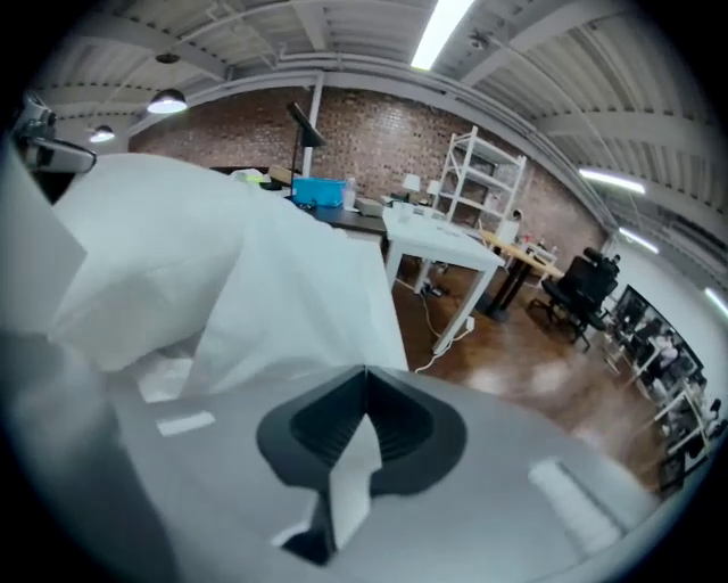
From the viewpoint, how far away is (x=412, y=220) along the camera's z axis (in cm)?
101.5

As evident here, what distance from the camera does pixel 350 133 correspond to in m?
2.081

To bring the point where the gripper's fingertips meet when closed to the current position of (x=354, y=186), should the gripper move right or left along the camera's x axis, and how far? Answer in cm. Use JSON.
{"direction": "left", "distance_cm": 6.8}

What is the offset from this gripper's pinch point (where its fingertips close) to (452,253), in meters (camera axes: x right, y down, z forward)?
(0.379, -0.185, 0.588)

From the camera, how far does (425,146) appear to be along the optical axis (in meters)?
2.143

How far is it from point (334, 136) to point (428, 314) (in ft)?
9.133

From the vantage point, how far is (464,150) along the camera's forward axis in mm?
2097

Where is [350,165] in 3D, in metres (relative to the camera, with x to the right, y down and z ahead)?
(-0.243, -1.821, 2.336)

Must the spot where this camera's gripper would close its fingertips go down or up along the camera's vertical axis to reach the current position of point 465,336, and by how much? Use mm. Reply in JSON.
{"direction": "down", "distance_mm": 405}

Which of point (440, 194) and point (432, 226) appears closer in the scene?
point (432, 226)

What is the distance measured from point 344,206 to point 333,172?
191.6 centimetres

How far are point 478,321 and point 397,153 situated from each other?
255.7 cm

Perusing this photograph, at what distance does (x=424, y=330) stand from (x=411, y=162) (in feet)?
8.091

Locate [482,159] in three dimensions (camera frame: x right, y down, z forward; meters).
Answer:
(1.926, -2.052, 2.145)

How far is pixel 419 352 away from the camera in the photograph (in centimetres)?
115.3

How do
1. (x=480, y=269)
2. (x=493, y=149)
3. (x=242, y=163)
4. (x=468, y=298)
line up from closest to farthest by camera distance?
(x=480, y=269) → (x=468, y=298) → (x=493, y=149) → (x=242, y=163)

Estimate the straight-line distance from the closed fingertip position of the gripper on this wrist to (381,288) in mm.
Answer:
231

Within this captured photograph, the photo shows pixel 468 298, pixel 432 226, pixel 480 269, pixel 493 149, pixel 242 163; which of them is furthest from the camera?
pixel 242 163

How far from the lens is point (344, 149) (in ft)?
7.250

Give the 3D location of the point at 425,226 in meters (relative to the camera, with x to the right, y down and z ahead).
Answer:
(0.350, -0.341, 0.954)

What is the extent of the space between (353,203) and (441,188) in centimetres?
222.3

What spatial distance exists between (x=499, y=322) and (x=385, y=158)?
270.2 cm

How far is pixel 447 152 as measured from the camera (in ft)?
7.078

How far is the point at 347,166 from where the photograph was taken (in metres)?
2.345

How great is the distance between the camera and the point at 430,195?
2450 millimetres

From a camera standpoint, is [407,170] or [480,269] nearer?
[480,269]

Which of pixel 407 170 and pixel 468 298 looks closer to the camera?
pixel 468 298
